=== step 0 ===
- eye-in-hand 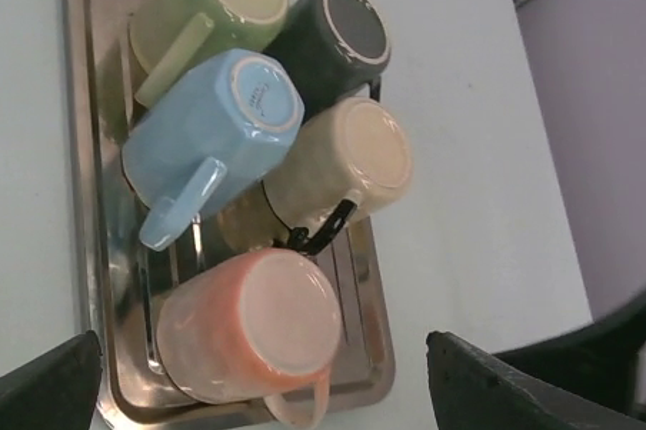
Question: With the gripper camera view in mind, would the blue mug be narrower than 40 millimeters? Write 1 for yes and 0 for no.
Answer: 0

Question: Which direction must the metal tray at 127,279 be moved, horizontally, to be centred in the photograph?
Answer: right

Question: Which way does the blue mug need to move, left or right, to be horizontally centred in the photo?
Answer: right

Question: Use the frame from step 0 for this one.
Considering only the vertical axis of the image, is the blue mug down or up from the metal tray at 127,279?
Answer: up

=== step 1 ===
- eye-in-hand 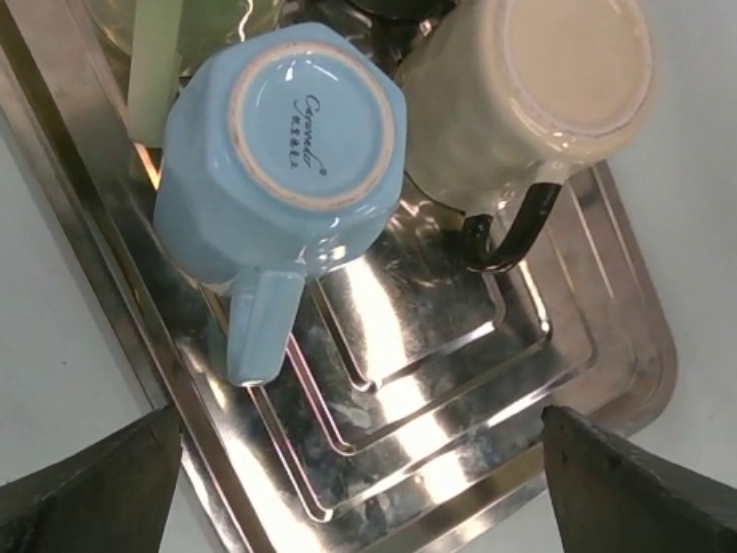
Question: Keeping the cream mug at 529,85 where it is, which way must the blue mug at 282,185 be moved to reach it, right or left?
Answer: right

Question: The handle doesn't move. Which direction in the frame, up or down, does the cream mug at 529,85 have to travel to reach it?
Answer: down

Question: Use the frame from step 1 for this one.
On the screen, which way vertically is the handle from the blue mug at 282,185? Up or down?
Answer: down

